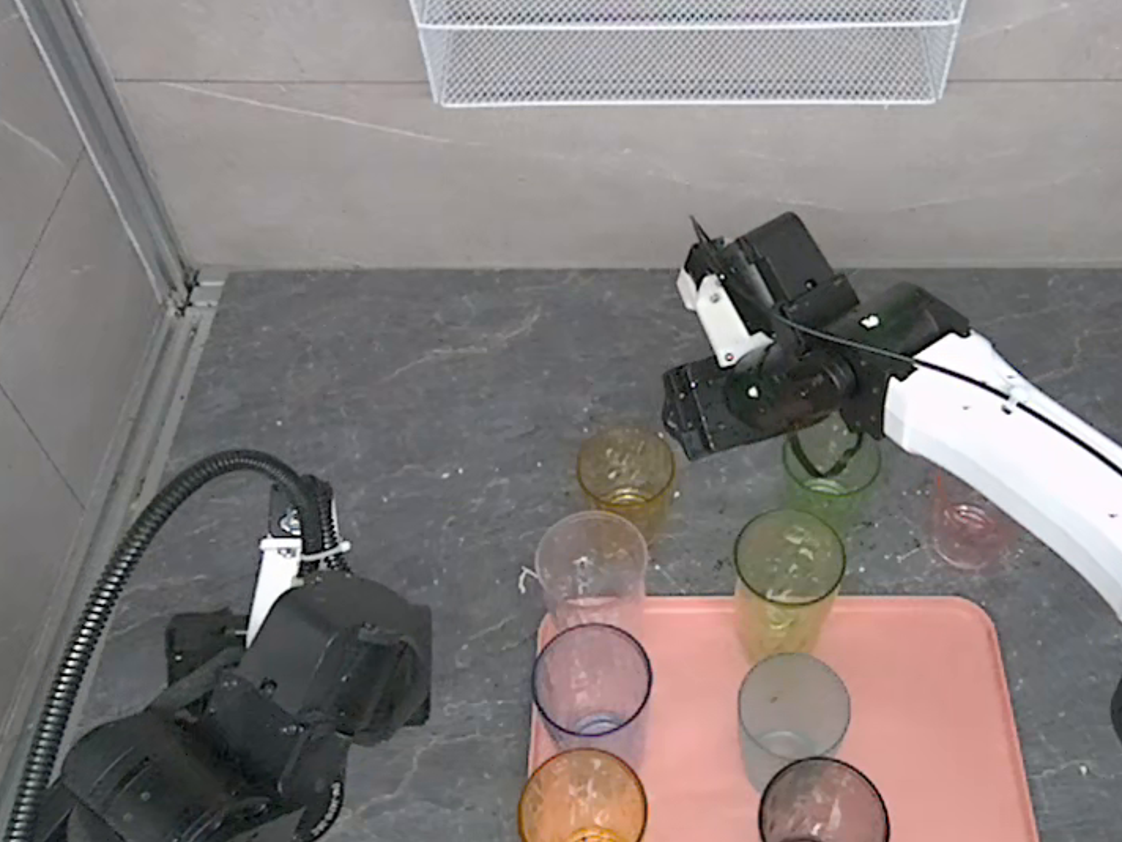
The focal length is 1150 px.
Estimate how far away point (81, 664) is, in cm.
45.0
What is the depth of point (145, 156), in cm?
115.6
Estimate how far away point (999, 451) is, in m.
0.591
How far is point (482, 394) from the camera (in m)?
1.133
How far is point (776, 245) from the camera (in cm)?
70.0
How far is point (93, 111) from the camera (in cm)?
107.2
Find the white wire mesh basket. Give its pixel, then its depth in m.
(520, 18), 0.904 m
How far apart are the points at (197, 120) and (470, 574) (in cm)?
52.4
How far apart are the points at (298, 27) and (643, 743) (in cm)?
69.6
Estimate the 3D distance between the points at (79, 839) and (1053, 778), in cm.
70.1
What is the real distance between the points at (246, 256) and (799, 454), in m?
0.753
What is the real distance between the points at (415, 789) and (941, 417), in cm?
52.9
